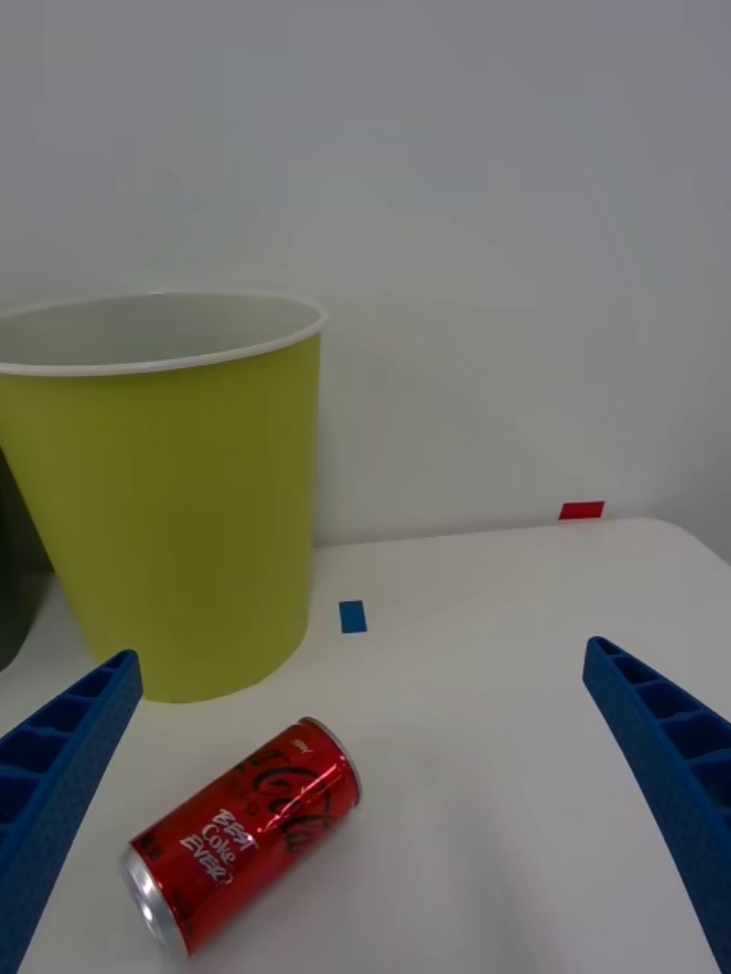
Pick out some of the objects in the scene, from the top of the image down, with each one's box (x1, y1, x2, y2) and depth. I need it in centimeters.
1. yellow-green bucket: [0, 294, 326, 702], 28.3 cm
2. red soda can: [120, 717, 361, 959], 24.6 cm

